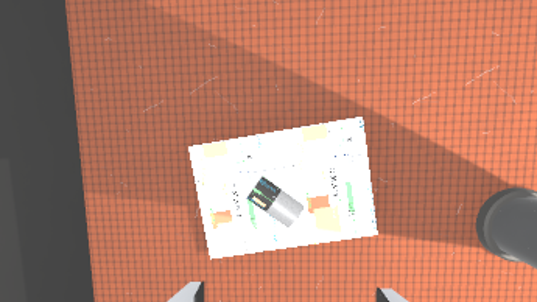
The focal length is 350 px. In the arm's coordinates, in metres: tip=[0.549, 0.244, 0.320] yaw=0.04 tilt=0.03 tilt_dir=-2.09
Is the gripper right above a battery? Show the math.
Battery: pixel (276, 201)
Where the gripper would land: (282, 205)
Gap right in the picture ≈ -0.007 m
Gap up in the picture ≈ 0.004 m
Picture right, in the arm's axes = (cos(yaw), sin(yaw)) = (cos(0.04), sin(0.04)) = (0.999, 0.040)
Picture up, in the arm's axes = (-sin(yaw), cos(yaw)) = (-0.040, 0.999)
Move = gap right × picture right + gap up × picture up = -0.007 × (0.999, 0.040) + 0.004 × (-0.040, 0.999) = (-0.007, 0.004) m
Goal = tip + move = (0.549, 0.244) + (-0.007, 0.004) = (0.542, 0.248) m
Length of the move = √((-0.007)² + 0.004²) = 0.008 m
Lined up (within 0.02 m)? 0.008 < 0.02, so yes
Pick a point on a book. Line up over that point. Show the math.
Book: pixel (296, 168)
Where the gripper would land: (282, 205)
Gap right in the picture ≈ 0.017 m
Gap up in the picture ≈ 0.038 m
Picture right, in the arm's axes = (cos(yaw), sin(yaw)) = (cos(0.04), sin(0.04)) = (0.999, 0.040)
Picture up, in the arm's axes = (-sin(yaw), cos(yaw)) = (-0.040, 0.999)
Move = gap right × picture right + gap up × picture up = 0.017 × (0.999, 0.040) + 0.038 × (-0.040, 0.999) = (0.015, 0.039) m
Goal = tip + move = (0.549, 0.244) + (0.015, 0.039) = (0.564, 0.283) m
Length of the move = √(0.015² + 0.039²) = 0.042 m
Lined up before moving (within 0.02 m)? 0.042 ≥ 0.02, so no
